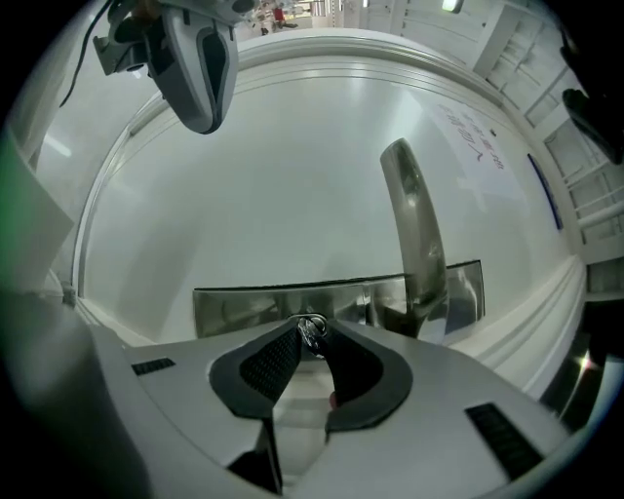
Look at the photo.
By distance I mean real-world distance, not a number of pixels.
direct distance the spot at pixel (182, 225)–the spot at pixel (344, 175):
214 millimeters.
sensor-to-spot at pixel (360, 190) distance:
149 millimeters.
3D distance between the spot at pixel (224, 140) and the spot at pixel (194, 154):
63 millimeters.
